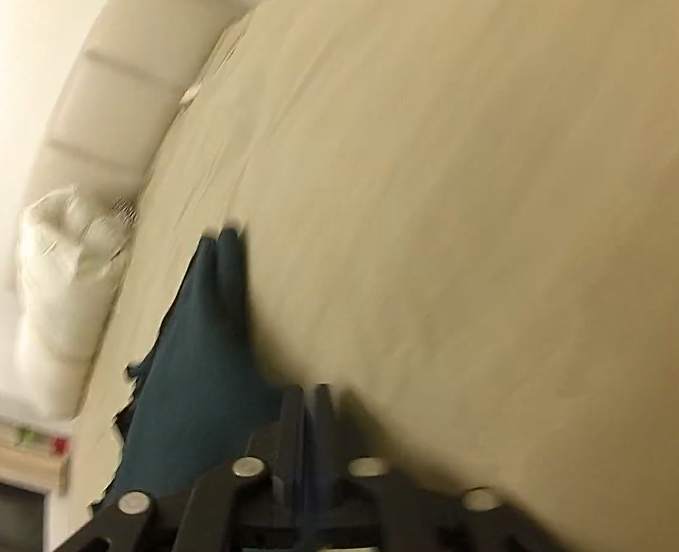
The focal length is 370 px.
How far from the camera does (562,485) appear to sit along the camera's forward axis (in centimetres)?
6.3

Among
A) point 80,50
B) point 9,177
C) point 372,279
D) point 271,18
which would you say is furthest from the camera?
point 9,177

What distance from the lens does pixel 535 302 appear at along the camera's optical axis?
8.8cm

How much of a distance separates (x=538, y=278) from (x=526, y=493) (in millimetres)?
54

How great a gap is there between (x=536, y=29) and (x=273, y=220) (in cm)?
18.3

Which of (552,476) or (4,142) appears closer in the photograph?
(552,476)

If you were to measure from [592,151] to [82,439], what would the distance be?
1.302 metres

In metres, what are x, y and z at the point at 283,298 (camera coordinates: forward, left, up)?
(0.185, 0.028, -0.011)

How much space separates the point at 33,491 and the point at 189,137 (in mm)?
3133

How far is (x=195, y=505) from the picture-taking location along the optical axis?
5.9 centimetres

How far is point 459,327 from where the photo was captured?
0.104 metres

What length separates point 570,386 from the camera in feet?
0.239

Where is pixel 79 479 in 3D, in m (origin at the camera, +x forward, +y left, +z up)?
(0.762, 0.743, -0.583)

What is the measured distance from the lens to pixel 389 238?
0.141 m

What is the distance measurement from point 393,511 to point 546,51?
0.502 feet

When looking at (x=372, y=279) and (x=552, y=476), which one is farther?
(x=372, y=279)

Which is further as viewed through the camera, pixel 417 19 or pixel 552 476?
pixel 417 19

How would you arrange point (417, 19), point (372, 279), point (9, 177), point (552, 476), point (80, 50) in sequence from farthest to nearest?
point (9, 177) → point (80, 50) → point (417, 19) → point (372, 279) → point (552, 476)

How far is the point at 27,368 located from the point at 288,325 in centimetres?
154.4

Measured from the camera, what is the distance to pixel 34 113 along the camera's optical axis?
4.013 feet

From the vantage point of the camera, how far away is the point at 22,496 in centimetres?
175.4

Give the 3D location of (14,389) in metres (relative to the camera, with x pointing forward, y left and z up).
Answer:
(1.645, 2.098, -0.705)

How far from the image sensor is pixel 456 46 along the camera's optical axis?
0.148 meters
